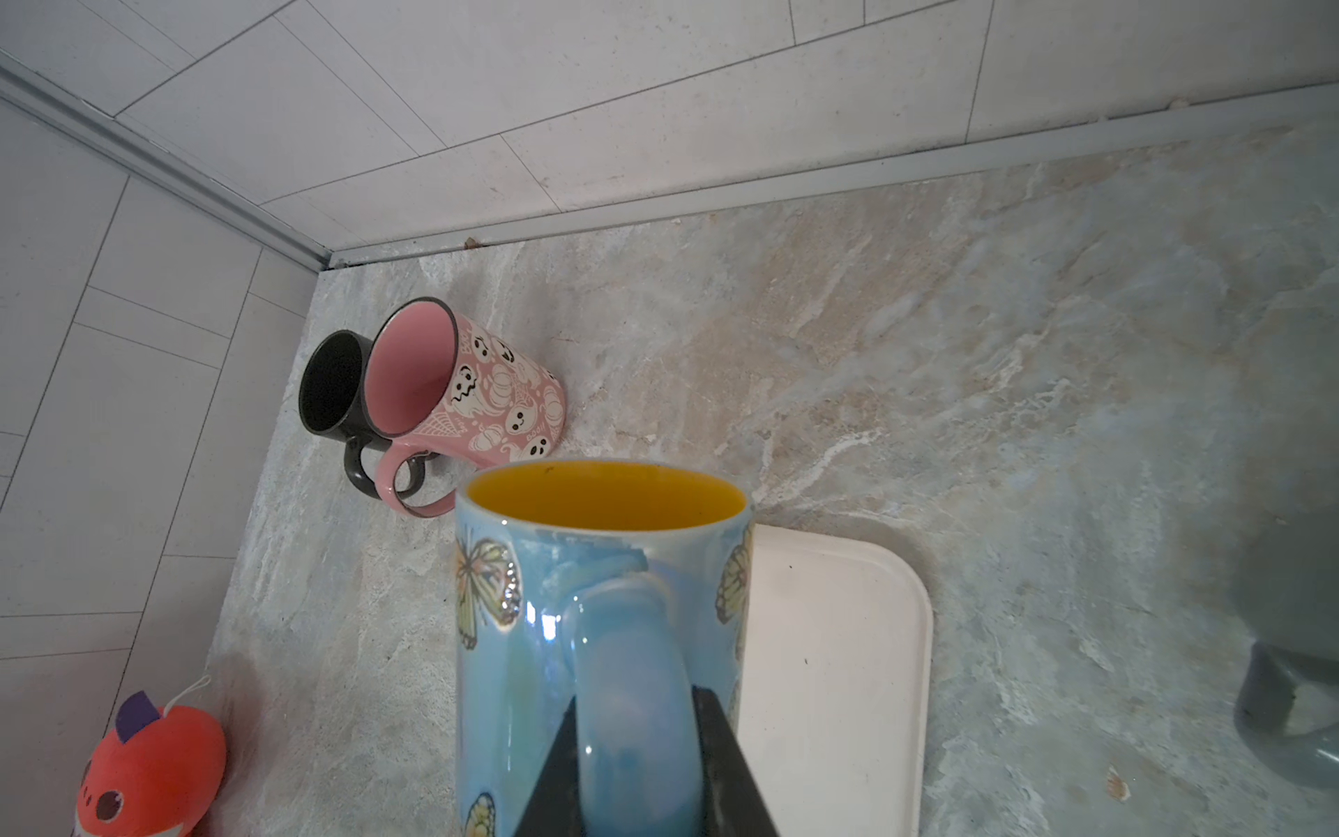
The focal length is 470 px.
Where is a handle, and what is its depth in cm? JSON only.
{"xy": [639, 754], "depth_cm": 6.6}
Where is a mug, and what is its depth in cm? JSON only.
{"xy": [602, 550], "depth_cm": 9.5}
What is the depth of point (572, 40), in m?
0.30
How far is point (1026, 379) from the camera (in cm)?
25.2
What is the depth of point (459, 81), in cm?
34.6
